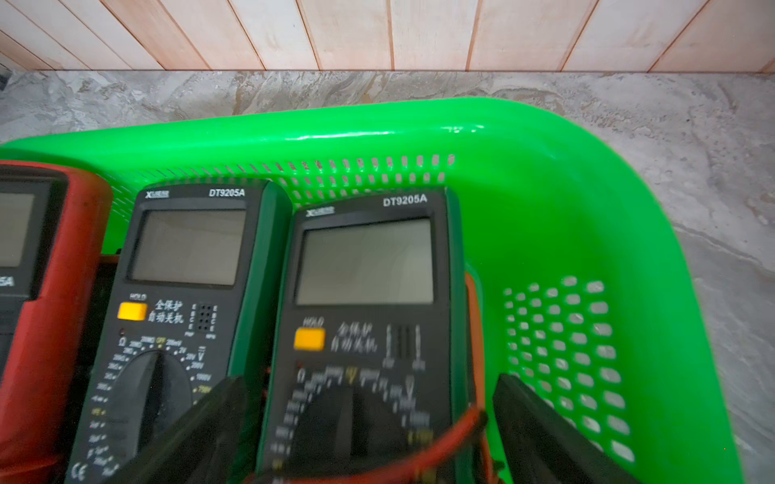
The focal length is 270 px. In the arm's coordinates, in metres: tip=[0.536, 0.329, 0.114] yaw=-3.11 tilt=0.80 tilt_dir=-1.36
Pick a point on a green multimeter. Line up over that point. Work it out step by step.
Green multimeter: pixel (368, 259)
Spot straight below the gripper: (375, 390)
Gap right in the image: about -0.005 m
Gap up in the image: about 0.047 m
Image right, in the arm's axes = (cos(yaw), sin(yaw)) = (cos(-3.11), sin(-3.11)) = (-1.000, -0.032)
Image up, in the arm's axes = (-sin(yaw), cos(yaw)) = (0.032, -1.000)
Move = gap right * image right + gap up * image up = -0.005 * (-1.000, -0.032) + 0.047 * (0.032, -1.000) = (0.007, -0.047) m
Target = tip + move = (0.536, 0.329) + (0.007, -0.047) = (0.543, 0.282) m
Distance to move = sqrt(0.007^2 + (-0.047)^2) = 0.048 m
Lined up before moving (within 0.02 m)? 0.048 >= 0.02, so no
